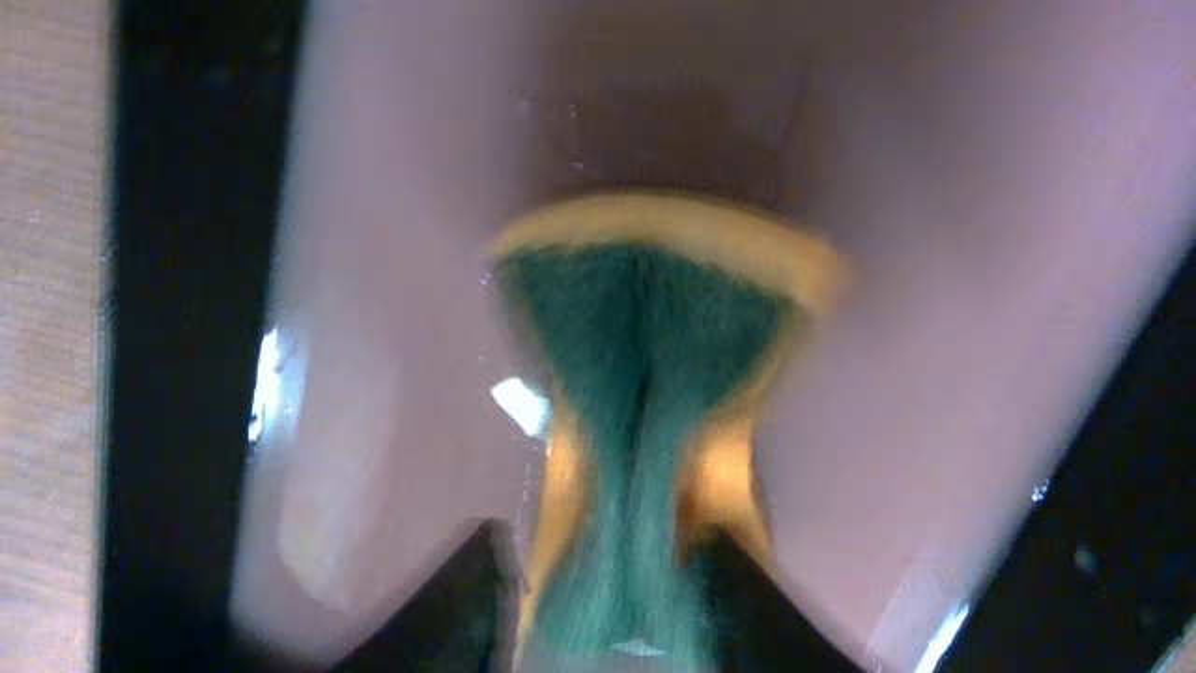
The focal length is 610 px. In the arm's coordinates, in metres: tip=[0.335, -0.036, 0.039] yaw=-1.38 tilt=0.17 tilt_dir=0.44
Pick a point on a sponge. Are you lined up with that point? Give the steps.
Sponge: at (666, 290)
Where the gripper would land: (600, 515)
Error right in the image ≈ 0.009 m
Error up in the image ≈ 0.041 m
Image right, in the arm's axes = (cos(yaw), sin(yaw)) = (cos(-1.38), sin(-1.38)) = (0.190, -0.982)
Image up, in the arm's axes = (-sin(yaw), cos(yaw)) = (0.982, 0.190)
Move = error right × image right + error up × image up = 0.009 × (0.190, -0.982) + 0.041 × (0.982, 0.190) = (0.042, -0.001) m
New position = tip + move = (0.335, -0.036) + (0.042, -0.001) = (0.377, -0.037) m
Distance to move = √(0.042² + (-0.001)²) = 0.042 m
Lined up (within 0.02 m)? 0.042 ≥ 0.02, so no
